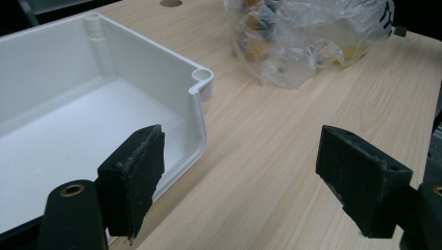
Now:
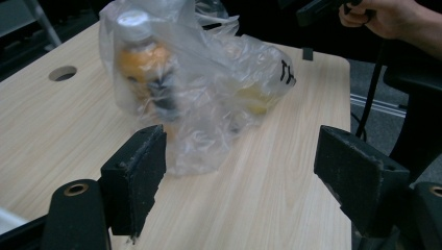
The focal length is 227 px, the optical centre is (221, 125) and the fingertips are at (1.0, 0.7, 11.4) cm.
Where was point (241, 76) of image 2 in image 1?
[342, 9]
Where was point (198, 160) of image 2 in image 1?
[281, 76]
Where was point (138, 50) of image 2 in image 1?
out of view
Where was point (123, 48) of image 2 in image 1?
out of view
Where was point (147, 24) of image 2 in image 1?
out of view
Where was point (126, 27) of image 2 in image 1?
out of view
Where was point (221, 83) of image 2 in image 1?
[320, 13]
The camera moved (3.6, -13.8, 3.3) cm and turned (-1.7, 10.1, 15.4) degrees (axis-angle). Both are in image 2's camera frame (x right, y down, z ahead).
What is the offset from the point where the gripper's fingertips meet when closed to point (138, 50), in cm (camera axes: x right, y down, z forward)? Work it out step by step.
In image 1: out of view, so can't triangulate
Depth by eye ≈ 22.5 cm
Right of the camera = (x - centre x) · depth / focal length = (138 - 221) · 22.5 / 227 = -8.2 cm
Down from the camera = (y - centre y) · depth / focal length = (50 - 125) · 22.5 / 227 = -7.4 cm
Offset = (right, down, depth) - fingertips = (-8.2, -7.4, 22.5) - (1.0, 0.7, 11.4) = (-9.2, -8.1, 11.1) cm
Would the fingertips close on that exact spot? no
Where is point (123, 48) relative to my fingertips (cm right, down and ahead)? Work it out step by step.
In image 1: out of view, so can't triangulate
Depth by eye ≈ 22.5 cm
Right of the camera = (x - centre x) · depth / focal length = (123 - 221) · 22.5 / 227 = -9.7 cm
Down from the camera = (y - centre y) · depth / focal length = (48 - 125) · 22.5 / 227 = -7.6 cm
Offset = (right, down, depth) - fingertips = (-9.7, -7.6, 22.5) - (1.0, 0.7, 11.4) = (-10.7, -8.3, 11.1) cm
Would the fingertips close on that exact spot? no
